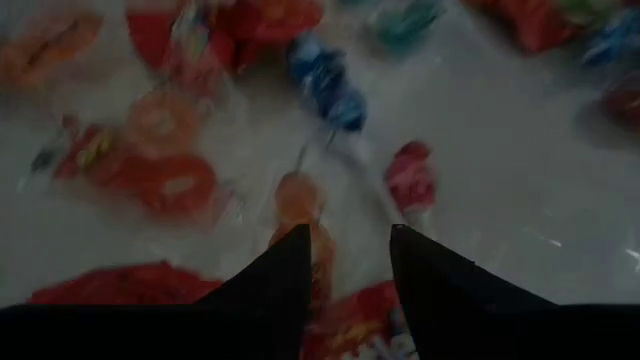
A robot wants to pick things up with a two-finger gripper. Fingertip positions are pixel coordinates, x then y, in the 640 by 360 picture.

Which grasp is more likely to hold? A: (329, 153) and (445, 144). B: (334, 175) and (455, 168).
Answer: B

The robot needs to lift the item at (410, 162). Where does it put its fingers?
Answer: [[349, 181], [447, 190]]

